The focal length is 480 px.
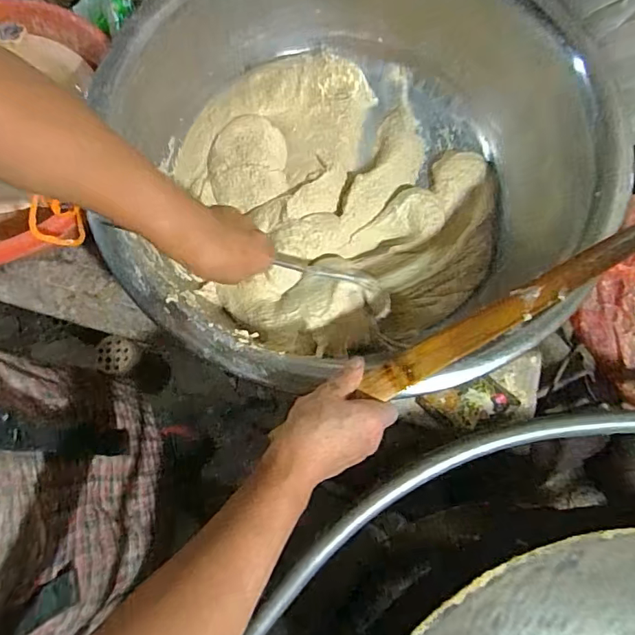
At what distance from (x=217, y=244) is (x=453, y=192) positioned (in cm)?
39.4

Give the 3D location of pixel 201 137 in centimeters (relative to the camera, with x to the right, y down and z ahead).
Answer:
(-17.1, -26.7, 67.5)

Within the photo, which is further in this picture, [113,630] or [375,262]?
[375,262]

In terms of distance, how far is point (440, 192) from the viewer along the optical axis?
681 mm

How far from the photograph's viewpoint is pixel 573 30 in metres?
0.579

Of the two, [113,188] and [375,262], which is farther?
[375,262]

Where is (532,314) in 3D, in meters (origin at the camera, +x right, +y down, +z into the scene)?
(0.204, -0.006, 0.473)

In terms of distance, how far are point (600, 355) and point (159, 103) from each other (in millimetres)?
713

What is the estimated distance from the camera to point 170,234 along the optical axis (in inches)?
15.07

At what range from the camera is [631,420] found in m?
0.452

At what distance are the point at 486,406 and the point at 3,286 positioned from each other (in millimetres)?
669

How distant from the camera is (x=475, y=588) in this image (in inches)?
15.63

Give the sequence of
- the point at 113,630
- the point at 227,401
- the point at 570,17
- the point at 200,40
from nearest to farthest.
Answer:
the point at 113,630
the point at 570,17
the point at 200,40
the point at 227,401

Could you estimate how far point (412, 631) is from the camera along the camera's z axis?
389 millimetres

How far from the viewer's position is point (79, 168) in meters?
0.306

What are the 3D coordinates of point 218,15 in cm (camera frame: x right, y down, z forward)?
(-14.1, -43.2, 63.9)

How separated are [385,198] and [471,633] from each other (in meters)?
0.498

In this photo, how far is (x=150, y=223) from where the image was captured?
1.202 feet

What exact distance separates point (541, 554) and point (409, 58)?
2.171ft

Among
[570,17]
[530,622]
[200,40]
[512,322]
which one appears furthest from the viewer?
[200,40]

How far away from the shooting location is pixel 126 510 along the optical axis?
65.4 centimetres

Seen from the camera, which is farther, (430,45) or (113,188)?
(430,45)

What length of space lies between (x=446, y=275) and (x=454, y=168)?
16.3 centimetres
